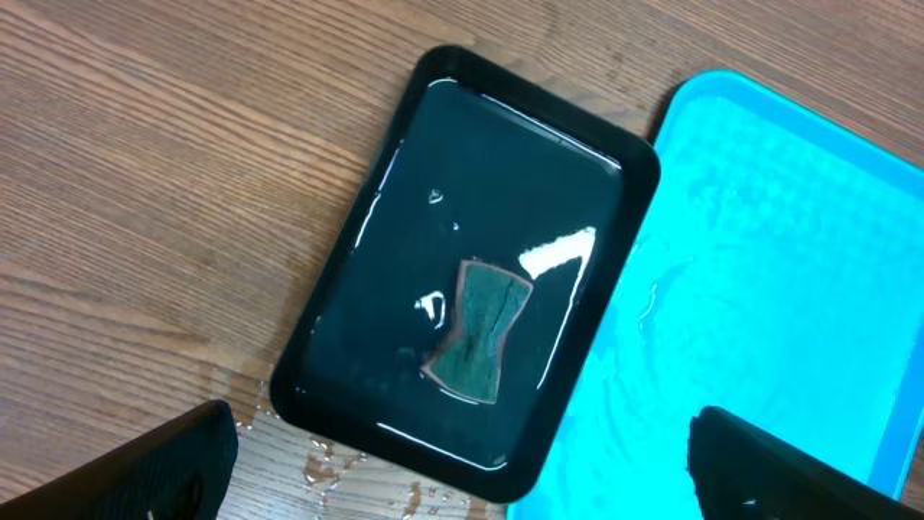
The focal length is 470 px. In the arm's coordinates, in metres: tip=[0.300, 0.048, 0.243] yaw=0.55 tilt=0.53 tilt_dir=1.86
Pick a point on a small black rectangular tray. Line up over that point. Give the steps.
Small black rectangular tray: pixel (430, 361)
Going straight down, the gripper lands at: (411, 324)
Error right in the image ~ 0.013 m
Error up in the image ~ -0.024 m
Image right, in the arm's axes = (cos(yaw), sin(yaw)) = (cos(0.55), sin(0.55)) = (0.853, 0.523)
Image up, in the arm's axes = (-sin(yaw), cos(yaw)) = (-0.523, 0.853)
Move = error right * image right + error up * image up = 0.013 * (0.853, 0.523) + (-0.024) * (-0.523, 0.853) = (0.024, -0.014) m
Goal = tip + move = (0.300, 0.048) + (0.024, -0.014) = (0.324, 0.034) m
Distance to move = sqrt(0.024**2 + (-0.014)**2) = 0.028 m
Lined up before the move (within 0.02 m)? 0.028 >= 0.02, so no
